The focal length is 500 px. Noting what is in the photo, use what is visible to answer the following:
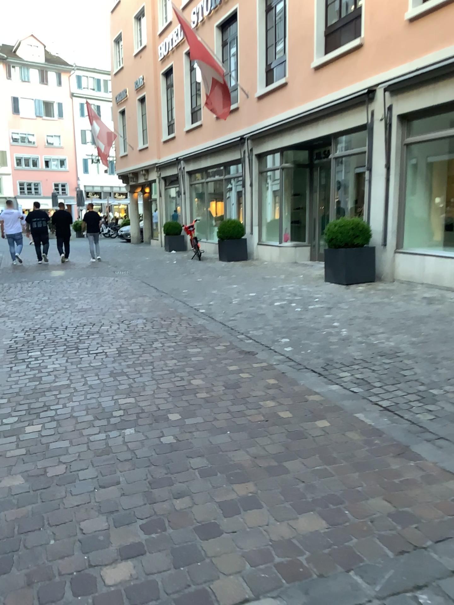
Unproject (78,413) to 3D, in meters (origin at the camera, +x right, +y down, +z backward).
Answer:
(-0.93, 0.74, -3.18)

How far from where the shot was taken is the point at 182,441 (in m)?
2.74

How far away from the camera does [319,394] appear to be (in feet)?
11.4

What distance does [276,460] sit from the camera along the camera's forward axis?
2510 mm

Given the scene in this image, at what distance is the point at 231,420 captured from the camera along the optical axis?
303 centimetres

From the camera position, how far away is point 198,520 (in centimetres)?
201

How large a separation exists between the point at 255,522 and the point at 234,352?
2613 millimetres

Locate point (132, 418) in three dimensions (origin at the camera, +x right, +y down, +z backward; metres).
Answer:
(-0.57, 0.75, -3.08)

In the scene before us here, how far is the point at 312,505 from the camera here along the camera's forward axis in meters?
2.10

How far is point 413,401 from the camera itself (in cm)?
330

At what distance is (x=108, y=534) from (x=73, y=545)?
0.13 meters

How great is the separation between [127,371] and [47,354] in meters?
1.03

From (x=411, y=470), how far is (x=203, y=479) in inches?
39.1

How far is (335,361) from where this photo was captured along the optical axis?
4.22 m

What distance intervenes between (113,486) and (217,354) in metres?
2.28

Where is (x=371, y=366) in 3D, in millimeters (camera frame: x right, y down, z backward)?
(1170, 568, -4055)

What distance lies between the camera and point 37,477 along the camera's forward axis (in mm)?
2408

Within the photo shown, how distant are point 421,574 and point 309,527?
42 cm
